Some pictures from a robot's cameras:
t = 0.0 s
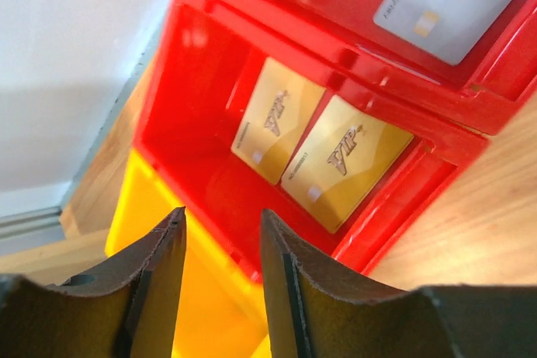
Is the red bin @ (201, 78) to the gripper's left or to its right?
left
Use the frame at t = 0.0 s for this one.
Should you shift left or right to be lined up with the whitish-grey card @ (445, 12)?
right
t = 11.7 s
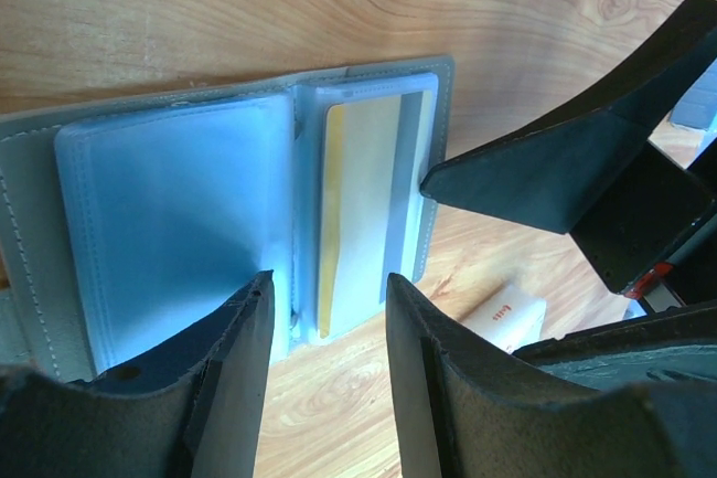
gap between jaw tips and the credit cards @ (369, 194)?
3.7 centimetres
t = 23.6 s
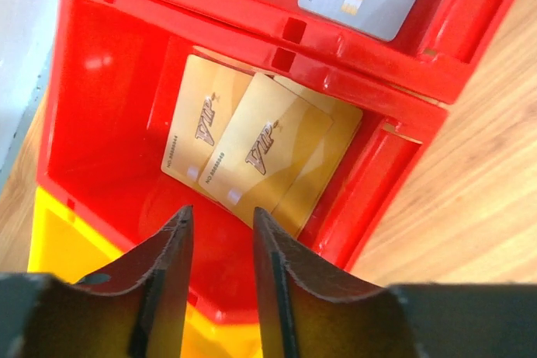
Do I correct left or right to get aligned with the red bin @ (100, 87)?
left
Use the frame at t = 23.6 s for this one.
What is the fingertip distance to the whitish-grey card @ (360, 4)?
12.2 centimetres
